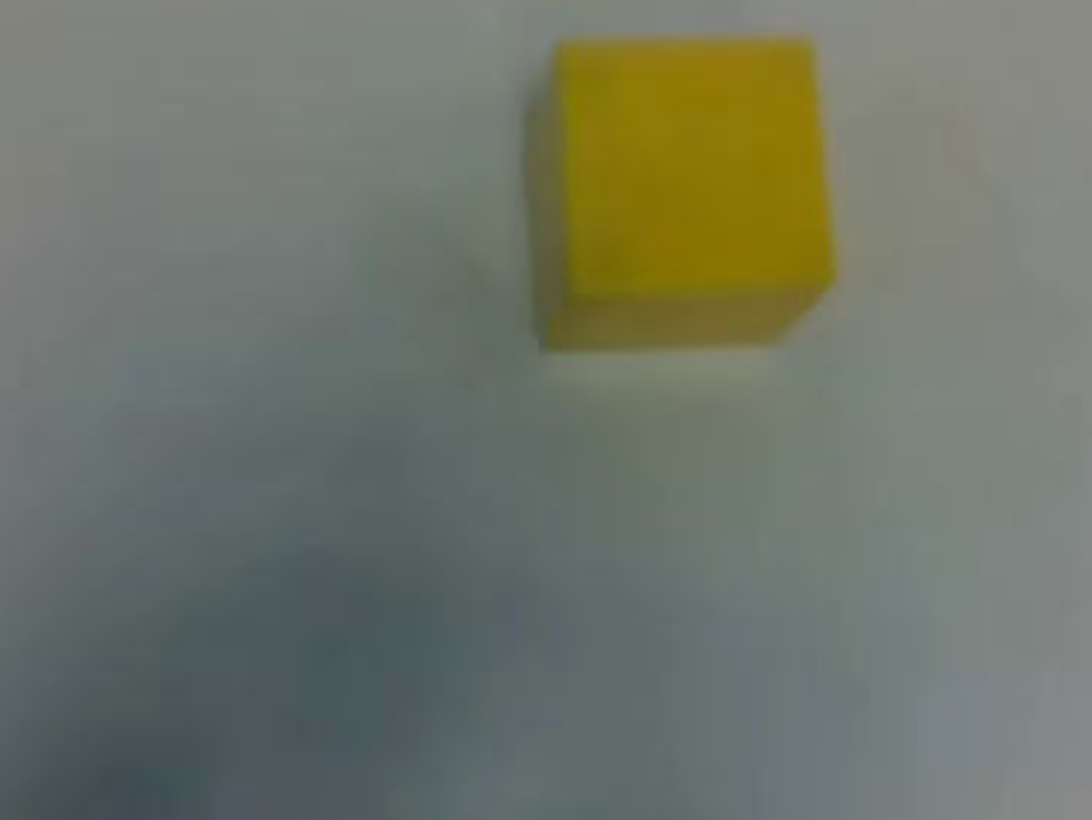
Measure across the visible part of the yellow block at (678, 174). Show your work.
Real size ≈ 4.7 cm
Opposite edges: (672, 36), (686, 347)
Size in pixels = √((686 - 672)² + (347 - 36)²) = 311 px
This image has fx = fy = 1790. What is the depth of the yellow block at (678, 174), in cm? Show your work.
Distance from the camera = focal length × real size / size in pixels = 1790 × 4.7 / 311 = 27.1 cm
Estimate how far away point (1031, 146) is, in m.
0.295
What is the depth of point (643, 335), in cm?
27.2
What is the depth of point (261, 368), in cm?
27.4
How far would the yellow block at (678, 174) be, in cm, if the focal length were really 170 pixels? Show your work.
Distance from the camera = focal length × real size / size in pixels = 170 × 4.7 / 311 = 2.6 cm
